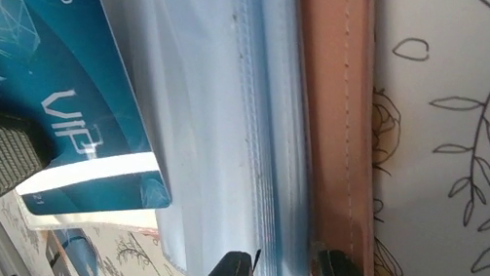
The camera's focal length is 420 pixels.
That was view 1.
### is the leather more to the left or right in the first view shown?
right

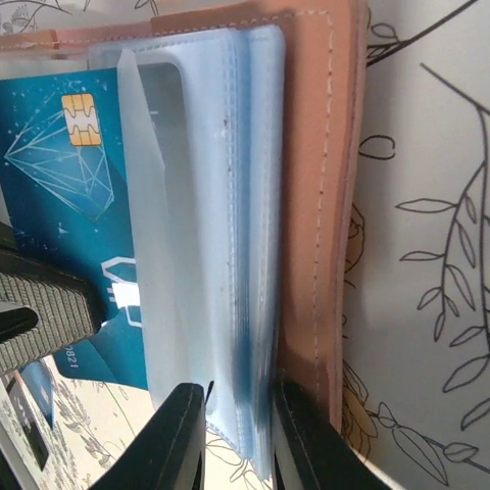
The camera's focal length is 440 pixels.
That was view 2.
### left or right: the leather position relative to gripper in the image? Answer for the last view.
right

